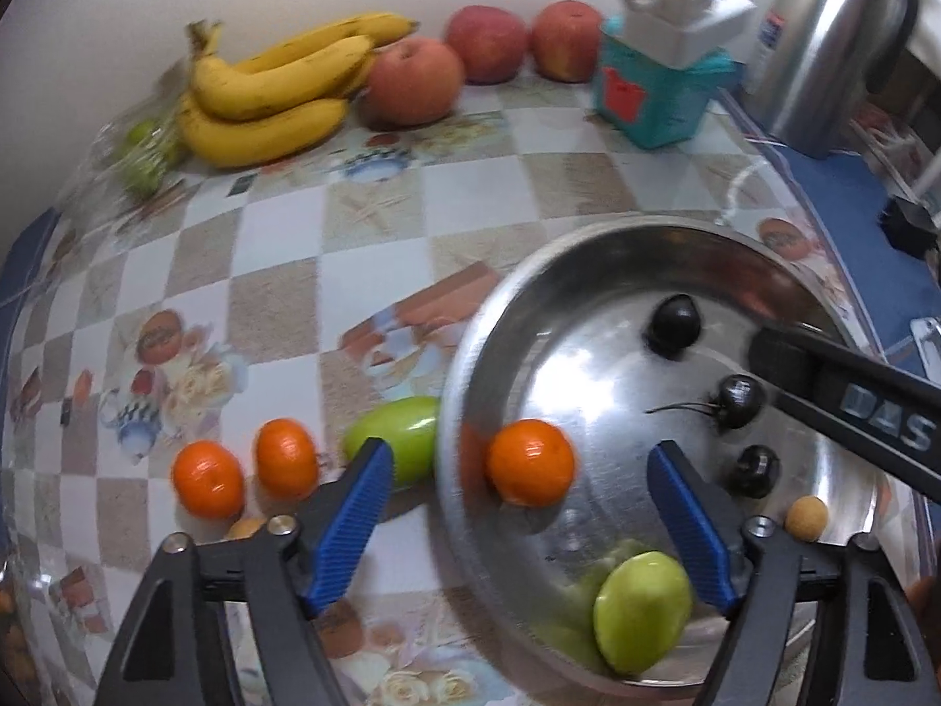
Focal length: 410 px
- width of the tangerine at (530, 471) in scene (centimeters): 3.7
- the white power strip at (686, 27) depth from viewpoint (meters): 0.165
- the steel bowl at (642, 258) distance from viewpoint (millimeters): 206
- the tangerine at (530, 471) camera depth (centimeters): 14.9
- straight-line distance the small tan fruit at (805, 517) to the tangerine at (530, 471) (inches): 5.7
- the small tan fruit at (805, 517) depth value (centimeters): 15.0
